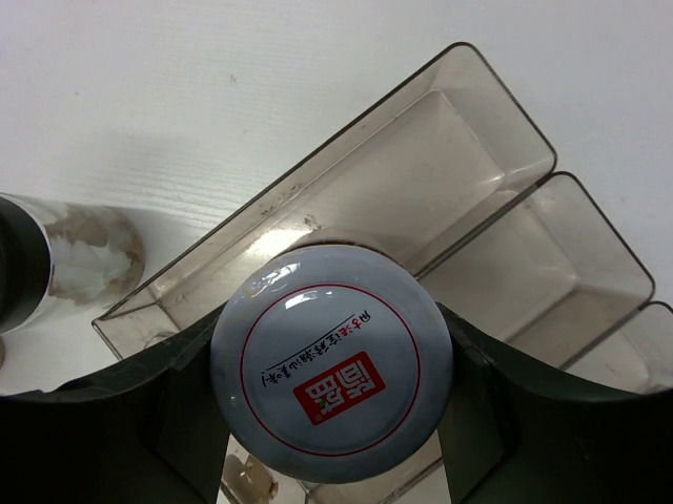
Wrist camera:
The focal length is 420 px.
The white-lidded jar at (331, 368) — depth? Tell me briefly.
Close to 3.9 inches.
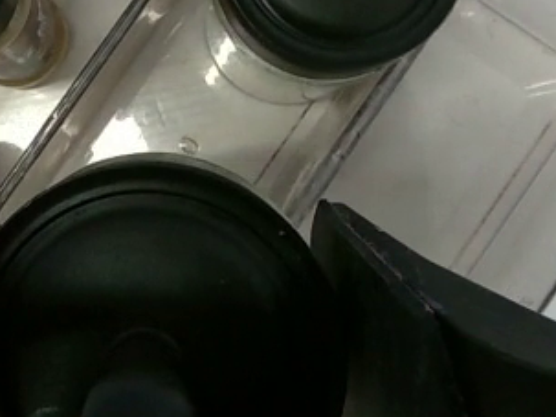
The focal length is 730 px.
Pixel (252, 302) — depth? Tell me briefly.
Close to 4.2 inches.
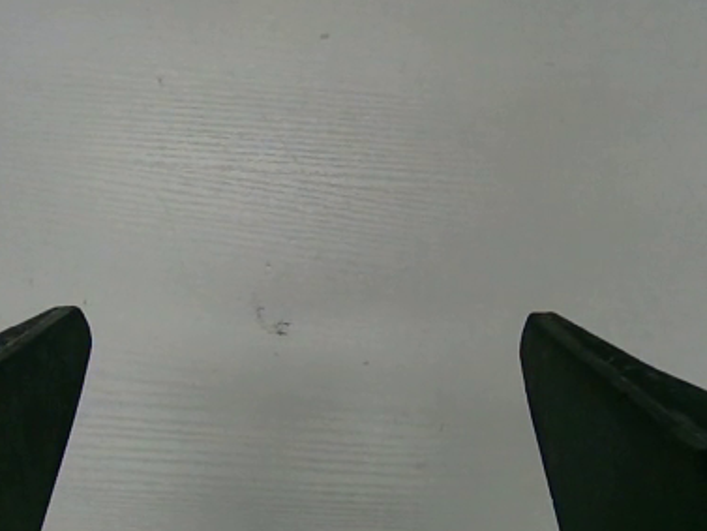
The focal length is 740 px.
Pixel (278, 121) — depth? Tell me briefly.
Close to 12.5 inches.
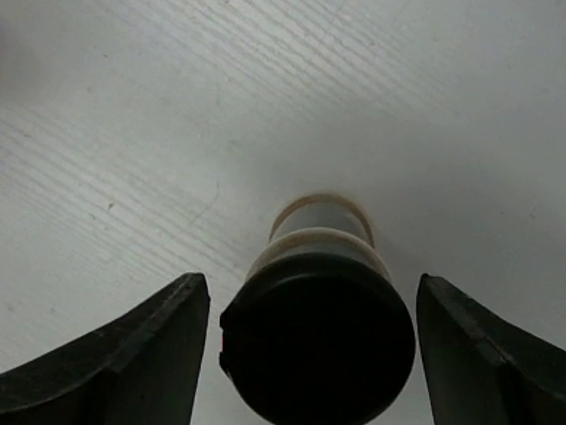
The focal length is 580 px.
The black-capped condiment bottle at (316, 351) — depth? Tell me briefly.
Close to 4.6 inches.
